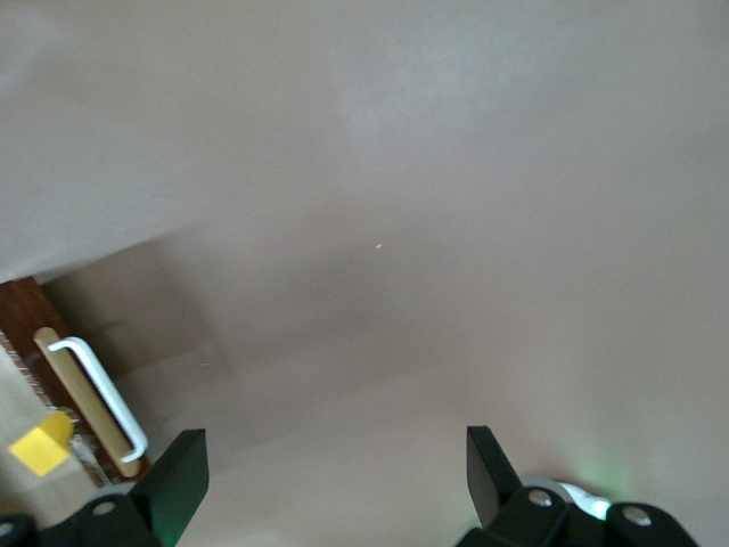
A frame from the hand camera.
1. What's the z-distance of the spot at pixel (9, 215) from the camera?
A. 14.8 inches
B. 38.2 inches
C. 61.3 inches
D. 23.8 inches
D
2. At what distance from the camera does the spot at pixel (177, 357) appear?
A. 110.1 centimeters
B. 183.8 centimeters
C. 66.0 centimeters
C
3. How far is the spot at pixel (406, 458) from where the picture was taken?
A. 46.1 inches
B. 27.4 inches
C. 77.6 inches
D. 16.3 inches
B
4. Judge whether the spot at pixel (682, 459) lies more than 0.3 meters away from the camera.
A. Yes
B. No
A
